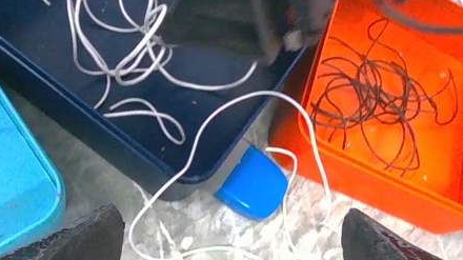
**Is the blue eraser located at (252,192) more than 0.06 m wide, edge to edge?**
no

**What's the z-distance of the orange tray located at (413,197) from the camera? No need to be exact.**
~0.33 m

